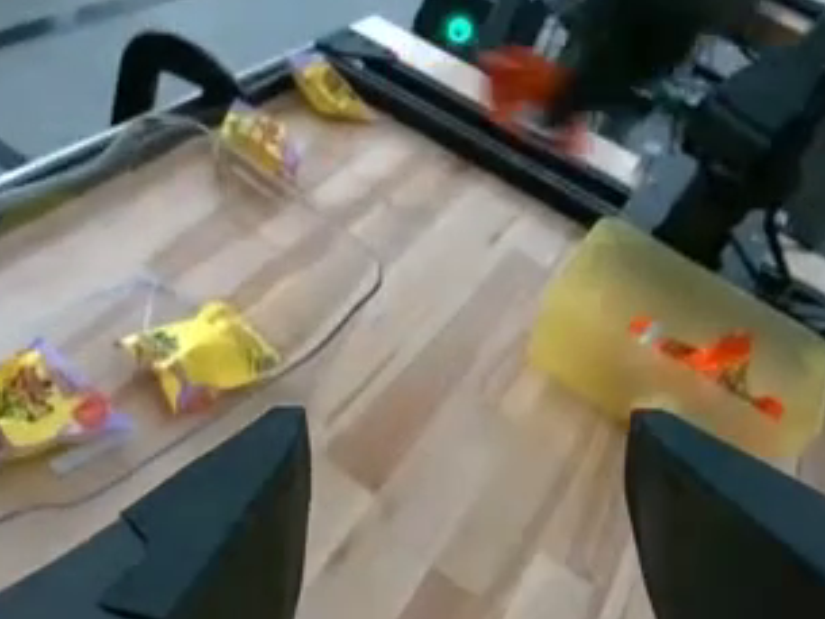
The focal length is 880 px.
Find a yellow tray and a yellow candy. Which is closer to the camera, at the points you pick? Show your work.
Yellow tray: pixel (637, 304), depth ≈ 58.5 cm
Yellow candy: pixel (209, 358), depth ≈ 47.4 cm
Comparison: 47.4 < 58.5
Answer: yellow candy
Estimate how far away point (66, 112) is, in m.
2.192
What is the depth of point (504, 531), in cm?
48.3
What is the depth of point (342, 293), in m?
0.592
